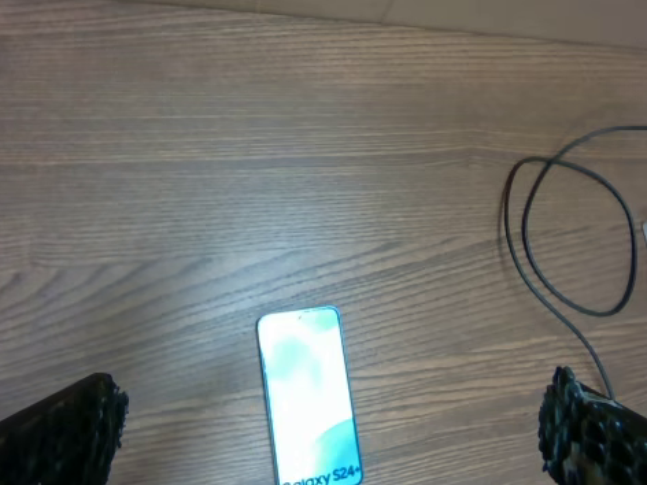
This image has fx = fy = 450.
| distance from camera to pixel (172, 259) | 39.3 centimeters. |
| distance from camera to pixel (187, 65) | 43.5 centimeters. |
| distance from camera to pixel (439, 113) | 50.8 centimeters. |
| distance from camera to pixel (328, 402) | 39.8 centimeters. |
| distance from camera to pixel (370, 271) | 44.3 centimeters. |
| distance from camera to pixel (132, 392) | 36.3 centimeters. |
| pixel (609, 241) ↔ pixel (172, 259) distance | 51.1 centimeters. |
